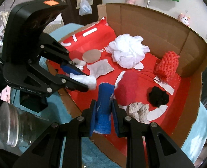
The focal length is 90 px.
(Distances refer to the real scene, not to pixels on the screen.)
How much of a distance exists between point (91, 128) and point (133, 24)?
0.903 ft

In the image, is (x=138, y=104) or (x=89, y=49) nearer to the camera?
(x=138, y=104)

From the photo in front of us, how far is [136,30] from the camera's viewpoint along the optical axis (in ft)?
0.684

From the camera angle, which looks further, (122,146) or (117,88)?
(117,88)

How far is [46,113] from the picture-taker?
167mm

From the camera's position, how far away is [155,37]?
177 mm

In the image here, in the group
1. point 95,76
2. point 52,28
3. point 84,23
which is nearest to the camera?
point 95,76

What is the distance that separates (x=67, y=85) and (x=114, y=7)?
0.279m

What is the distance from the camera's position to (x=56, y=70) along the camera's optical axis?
0.215 m

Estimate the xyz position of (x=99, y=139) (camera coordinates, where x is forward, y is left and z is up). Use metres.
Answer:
(0.112, 0.006, -0.087)

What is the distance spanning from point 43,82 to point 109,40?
0.864ft

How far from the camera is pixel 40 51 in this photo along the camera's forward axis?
10.2 cm

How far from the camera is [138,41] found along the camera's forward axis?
6.47 inches

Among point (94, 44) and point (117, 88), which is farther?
point (94, 44)

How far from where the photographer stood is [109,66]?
0.196 meters

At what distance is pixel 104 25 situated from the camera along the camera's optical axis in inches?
10.56

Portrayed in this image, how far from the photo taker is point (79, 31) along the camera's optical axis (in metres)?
0.231

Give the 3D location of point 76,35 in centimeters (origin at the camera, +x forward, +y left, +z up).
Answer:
(23.5, 8.8, 15.9)

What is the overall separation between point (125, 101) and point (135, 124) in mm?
77

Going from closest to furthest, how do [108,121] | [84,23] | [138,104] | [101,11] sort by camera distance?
[108,121] → [138,104] → [101,11] → [84,23]

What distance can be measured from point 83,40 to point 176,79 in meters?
0.309

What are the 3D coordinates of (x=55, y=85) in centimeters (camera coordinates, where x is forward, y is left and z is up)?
(10.6, 6.7, -0.3)

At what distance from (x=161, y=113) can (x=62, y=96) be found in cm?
20.0
